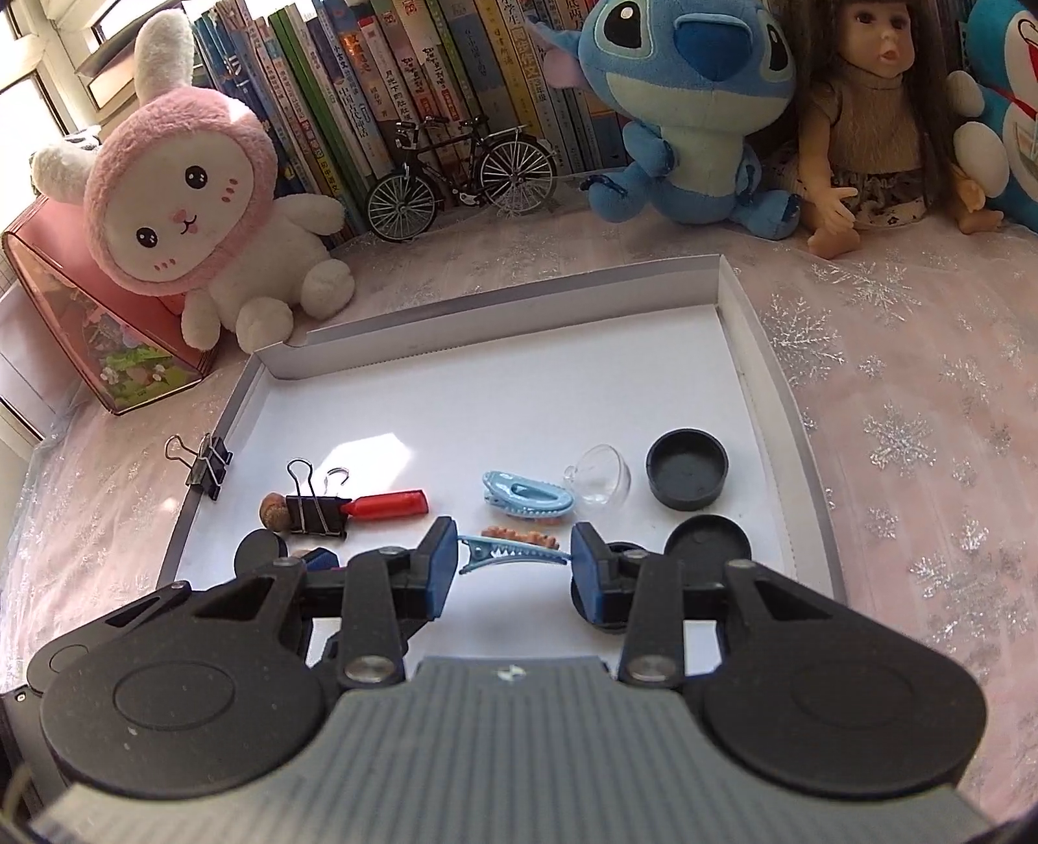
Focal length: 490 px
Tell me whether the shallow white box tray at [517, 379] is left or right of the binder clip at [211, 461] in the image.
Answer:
right
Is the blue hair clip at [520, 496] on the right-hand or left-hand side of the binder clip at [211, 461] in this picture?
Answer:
right
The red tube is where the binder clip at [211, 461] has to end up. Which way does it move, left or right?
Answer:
right
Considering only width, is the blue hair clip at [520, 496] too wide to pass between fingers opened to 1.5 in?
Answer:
nope
